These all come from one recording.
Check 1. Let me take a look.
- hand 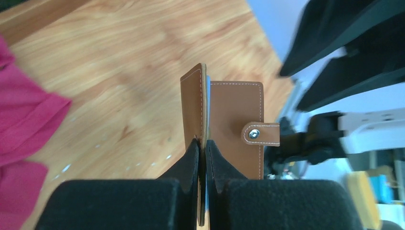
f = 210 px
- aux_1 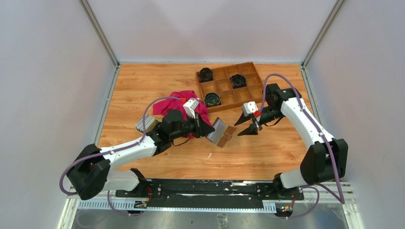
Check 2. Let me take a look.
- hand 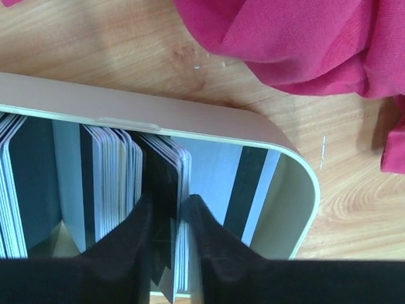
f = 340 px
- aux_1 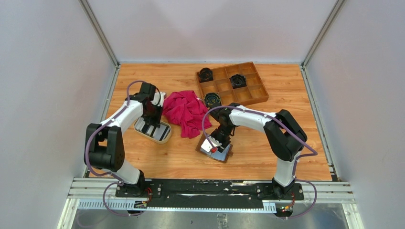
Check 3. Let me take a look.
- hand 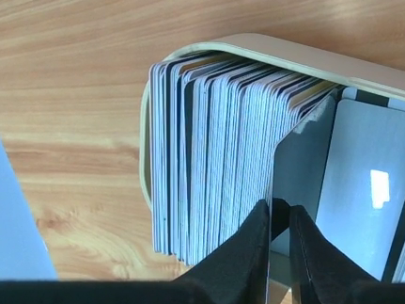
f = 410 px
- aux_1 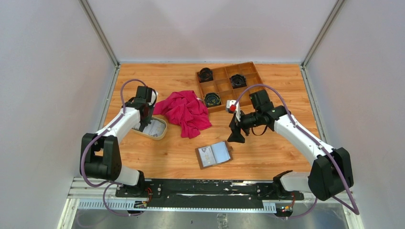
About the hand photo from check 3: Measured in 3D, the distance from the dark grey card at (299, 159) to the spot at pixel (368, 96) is 4 cm.
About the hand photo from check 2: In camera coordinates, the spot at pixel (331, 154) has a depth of 20 cm.
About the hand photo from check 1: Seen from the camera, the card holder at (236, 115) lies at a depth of 20 cm.
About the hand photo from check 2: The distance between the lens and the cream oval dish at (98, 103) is 14 cm.
